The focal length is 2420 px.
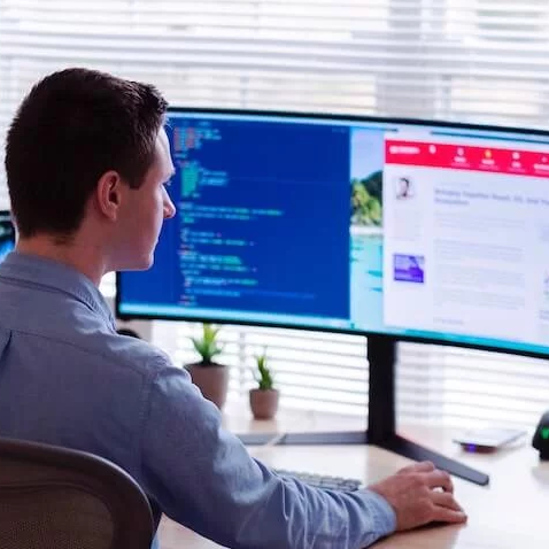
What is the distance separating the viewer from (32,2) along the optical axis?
5657 mm

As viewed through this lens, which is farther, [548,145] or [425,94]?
[425,94]

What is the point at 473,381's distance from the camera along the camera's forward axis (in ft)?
16.5

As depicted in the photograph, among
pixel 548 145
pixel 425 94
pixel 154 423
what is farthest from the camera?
pixel 425 94

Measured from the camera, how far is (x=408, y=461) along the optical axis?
4081 millimetres

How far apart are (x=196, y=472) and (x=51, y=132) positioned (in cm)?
45

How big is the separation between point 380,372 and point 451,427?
0.34 metres

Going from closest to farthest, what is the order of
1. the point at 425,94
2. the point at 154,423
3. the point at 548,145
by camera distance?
1. the point at 154,423
2. the point at 548,145
3. the point at 425,94

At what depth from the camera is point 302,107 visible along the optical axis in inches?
205

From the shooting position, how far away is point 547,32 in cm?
481

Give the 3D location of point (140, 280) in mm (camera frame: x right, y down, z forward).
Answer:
(-243, 11, 4394)

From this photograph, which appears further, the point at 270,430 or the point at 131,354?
the point at 270,430

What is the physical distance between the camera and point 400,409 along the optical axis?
5166 millimetres

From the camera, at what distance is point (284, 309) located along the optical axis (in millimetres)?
4248

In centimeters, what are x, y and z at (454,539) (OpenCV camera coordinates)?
(25, 38, 343)

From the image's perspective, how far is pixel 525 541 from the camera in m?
3.42

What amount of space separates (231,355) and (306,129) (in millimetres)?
1189

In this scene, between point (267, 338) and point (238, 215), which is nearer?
point (238, 215)

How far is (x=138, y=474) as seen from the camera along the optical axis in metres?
2.85

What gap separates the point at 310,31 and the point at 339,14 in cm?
9

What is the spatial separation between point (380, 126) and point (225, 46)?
134 centimetres

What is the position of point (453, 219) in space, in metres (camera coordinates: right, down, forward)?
(0.29, -0.09, 3.99)

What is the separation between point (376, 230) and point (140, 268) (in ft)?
3.03
